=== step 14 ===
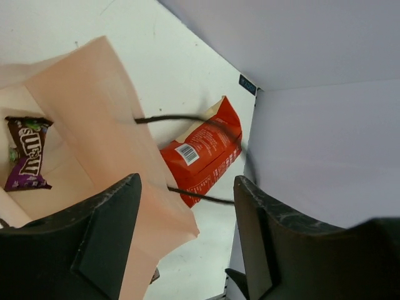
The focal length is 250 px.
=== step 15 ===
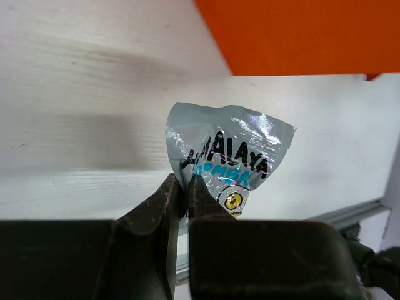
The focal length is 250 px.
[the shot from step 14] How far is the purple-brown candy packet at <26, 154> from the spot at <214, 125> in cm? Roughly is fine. 38
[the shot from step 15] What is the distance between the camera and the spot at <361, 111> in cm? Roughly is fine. 48
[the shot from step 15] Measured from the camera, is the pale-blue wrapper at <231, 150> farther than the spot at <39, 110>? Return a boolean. False
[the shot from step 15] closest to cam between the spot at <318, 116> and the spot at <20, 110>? spot at <20, 110>
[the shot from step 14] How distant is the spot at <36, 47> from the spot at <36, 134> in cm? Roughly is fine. 13
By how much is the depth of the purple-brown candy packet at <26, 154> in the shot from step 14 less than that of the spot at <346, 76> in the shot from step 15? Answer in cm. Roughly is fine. 7
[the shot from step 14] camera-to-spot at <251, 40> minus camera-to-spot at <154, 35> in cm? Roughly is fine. 9
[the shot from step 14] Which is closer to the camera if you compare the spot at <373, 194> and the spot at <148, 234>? spot at <148, 234>
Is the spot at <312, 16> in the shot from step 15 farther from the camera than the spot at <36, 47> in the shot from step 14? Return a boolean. False
